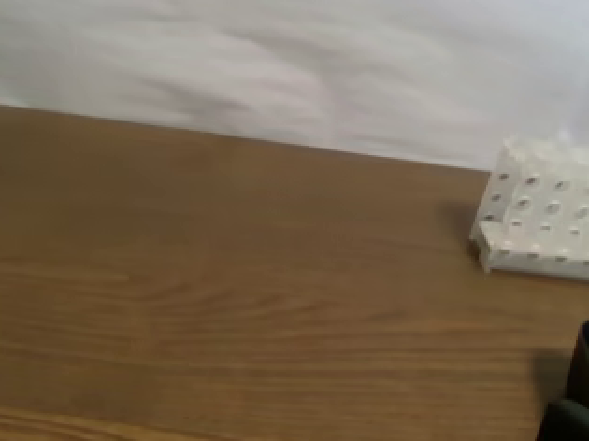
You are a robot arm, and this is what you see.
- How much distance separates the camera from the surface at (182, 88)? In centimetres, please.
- 61.4 centimetres
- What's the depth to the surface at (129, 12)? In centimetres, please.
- 57.5 centimetres
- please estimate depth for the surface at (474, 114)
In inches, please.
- 24.8 inches
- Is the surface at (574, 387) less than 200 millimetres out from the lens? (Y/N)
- N
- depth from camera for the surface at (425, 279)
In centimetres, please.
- 46.7 centimetres
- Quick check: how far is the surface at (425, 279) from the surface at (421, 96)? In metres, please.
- 0.229 metres
